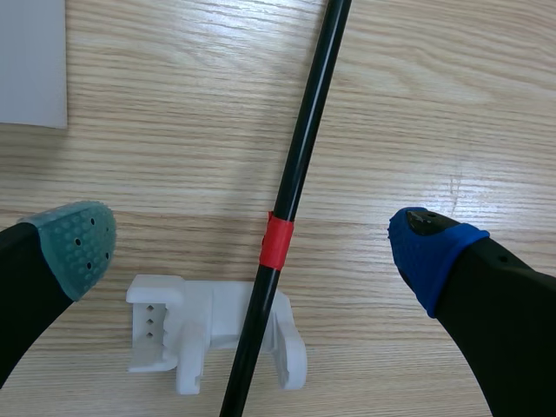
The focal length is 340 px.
Farther one, the surface at (108, 342) or the surface at (426, 304)?

the surface at (108, 342)

is the camera less than 10cm away from the surface at (506, 201)
Return a boolean.

false

How far away does the black rod at pixel (299, 148) sit from the point where this was shot?

17.0cm

Hey, which is nearer the camera, the surface at (437, 265) or the surface at (299, 304)?

the surface at (437, 265)

What's the camera's distance to the surface at (79, 284)?

9.6cm

